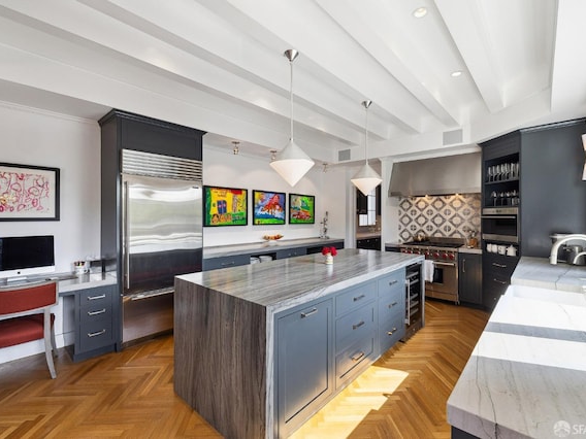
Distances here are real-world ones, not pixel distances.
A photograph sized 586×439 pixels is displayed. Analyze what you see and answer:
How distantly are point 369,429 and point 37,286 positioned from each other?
280 centimetres

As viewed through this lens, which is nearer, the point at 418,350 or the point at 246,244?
the point at 418,350

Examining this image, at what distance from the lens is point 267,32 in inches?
85.5

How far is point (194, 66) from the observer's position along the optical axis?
2.85 metres

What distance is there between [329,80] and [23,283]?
3.22 metres

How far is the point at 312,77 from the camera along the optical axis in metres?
3.33

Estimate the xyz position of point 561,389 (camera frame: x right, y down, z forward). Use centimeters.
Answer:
(74, 47, 86)

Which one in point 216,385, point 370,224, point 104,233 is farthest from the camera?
point 370,224

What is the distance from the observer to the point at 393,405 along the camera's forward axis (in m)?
2.32

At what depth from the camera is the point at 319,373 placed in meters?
2.16

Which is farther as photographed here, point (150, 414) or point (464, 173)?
point (464, 173)

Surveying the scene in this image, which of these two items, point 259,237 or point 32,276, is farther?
point 259,237

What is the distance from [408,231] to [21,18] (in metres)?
5.73

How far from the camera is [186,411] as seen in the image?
2.24 metres

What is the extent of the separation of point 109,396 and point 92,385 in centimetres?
28

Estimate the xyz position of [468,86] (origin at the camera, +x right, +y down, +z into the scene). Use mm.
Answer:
(2080, -1581, 3672)

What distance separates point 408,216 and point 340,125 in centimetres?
223

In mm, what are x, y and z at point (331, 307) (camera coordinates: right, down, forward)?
(282, 644, 2268)

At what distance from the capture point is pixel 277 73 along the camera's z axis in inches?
116

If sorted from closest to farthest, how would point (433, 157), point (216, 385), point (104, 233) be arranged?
1. point (216, 385)
2. point (104, 233)
3. point (433, 157)

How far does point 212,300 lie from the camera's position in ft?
6.70

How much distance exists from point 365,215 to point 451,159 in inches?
112

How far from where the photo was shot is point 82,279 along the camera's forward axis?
312cm
